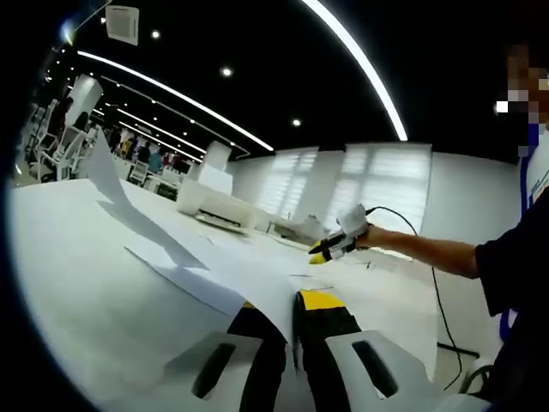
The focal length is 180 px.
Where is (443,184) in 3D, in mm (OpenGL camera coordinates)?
(2124, 295, -1827)

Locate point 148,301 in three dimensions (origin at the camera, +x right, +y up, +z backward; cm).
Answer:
(-13.5, -9.2, -11.5)

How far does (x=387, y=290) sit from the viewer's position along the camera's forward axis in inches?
23.30

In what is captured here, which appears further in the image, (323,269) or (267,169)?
(267,169)

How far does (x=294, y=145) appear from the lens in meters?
4.420

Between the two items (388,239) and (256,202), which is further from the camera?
(256,202)

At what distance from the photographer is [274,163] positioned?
4.905 meters

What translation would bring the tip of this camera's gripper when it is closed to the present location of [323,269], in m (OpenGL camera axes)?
(0.140, -0.204, -0.570)

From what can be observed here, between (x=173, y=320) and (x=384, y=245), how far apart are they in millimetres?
449

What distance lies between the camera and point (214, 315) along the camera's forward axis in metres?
0.156

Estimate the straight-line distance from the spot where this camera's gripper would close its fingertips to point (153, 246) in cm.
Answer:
25.5

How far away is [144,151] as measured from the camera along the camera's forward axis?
13.805 feet

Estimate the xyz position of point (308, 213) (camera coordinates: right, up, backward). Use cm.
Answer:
(35.1, -13.3, -341.4)

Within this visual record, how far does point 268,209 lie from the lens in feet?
14.240

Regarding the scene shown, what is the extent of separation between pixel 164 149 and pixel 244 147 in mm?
3107

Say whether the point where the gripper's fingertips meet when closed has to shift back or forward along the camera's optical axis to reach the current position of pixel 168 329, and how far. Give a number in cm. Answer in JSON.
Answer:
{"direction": "back", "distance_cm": 2.6}

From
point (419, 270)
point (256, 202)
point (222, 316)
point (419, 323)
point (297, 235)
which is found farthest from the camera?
point (256, 202)

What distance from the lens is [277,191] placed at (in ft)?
14.148

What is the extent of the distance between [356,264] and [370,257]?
4.037 ft

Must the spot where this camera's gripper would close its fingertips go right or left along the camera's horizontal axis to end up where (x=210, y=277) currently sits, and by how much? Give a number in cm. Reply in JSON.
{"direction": "left", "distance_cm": 11.9}

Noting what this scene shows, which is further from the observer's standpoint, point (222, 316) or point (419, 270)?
point (419, 270)

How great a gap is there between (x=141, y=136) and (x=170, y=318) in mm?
7367

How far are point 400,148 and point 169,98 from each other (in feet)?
17.991

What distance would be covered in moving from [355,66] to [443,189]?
6.631 feet

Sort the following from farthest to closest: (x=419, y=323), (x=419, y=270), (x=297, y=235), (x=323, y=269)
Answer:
(x=297, y=235) > (x=419, y=270) > (x=323, y=269) > (x=419, y=323)

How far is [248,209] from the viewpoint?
2.837 ft

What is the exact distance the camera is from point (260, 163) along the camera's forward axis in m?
5.515
